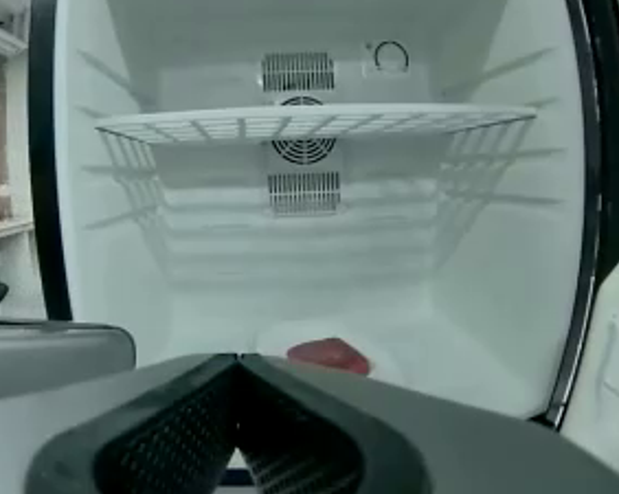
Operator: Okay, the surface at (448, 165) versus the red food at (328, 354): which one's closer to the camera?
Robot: red food at (328, 354)
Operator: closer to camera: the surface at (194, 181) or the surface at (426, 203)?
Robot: surface at (194, 181)
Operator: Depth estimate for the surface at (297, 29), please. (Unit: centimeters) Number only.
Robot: 33.9
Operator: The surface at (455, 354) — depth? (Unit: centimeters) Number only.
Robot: 36.5
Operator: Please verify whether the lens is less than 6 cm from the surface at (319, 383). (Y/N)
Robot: N
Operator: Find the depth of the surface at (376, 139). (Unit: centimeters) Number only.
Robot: 39.7
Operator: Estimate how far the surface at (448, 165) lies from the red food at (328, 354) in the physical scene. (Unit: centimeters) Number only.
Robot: 25.7
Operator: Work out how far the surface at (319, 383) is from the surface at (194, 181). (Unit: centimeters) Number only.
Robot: 32.7
